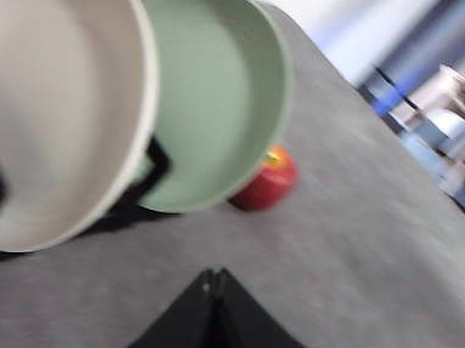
Operator: How far is the yellow plate at (40, 98) from the end effector fingertips?
1) 5.5 inches 2) 11.9 inches 3) 2.5 inches
Robot: 2)
